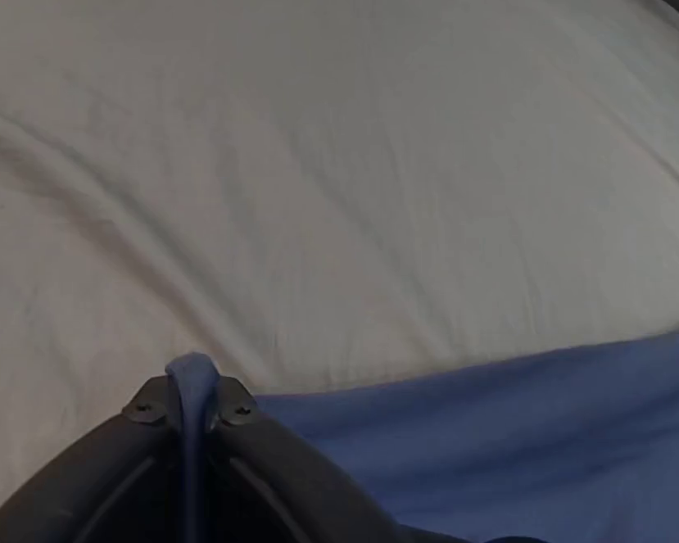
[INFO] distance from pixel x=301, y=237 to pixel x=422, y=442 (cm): 10.2
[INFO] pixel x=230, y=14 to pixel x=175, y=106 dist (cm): 13.1
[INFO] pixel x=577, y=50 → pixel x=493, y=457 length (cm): 45.7
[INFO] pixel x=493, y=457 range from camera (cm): 17.2
